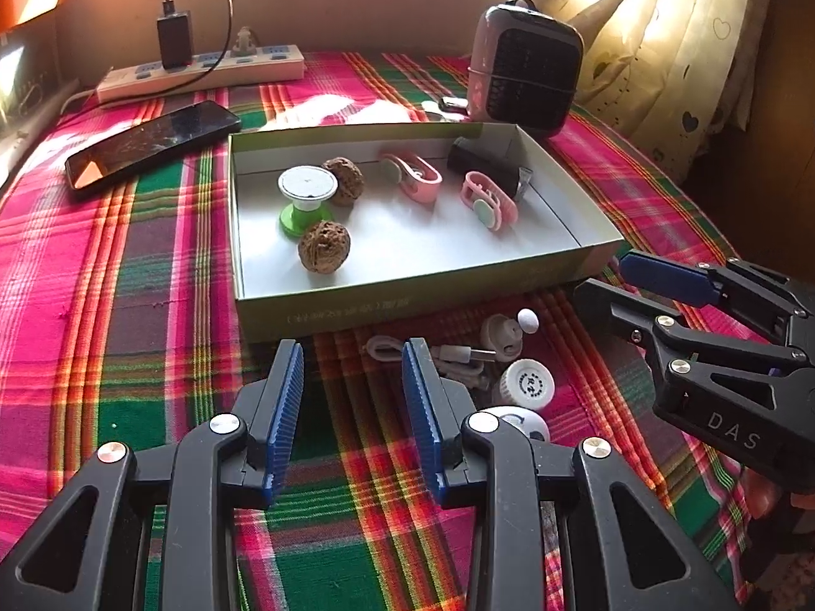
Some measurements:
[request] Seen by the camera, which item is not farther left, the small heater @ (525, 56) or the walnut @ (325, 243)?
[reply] the small heater
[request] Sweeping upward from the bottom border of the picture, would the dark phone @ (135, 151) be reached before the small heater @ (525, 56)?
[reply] yes
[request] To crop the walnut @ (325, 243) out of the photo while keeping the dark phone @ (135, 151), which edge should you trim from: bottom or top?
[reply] bottom
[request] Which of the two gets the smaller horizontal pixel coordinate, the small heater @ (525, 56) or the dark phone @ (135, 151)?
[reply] the dark phone
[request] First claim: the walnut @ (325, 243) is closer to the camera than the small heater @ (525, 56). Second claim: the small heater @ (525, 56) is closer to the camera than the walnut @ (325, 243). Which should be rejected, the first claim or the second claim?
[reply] the second claim
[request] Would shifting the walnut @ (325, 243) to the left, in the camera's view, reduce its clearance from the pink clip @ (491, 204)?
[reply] no
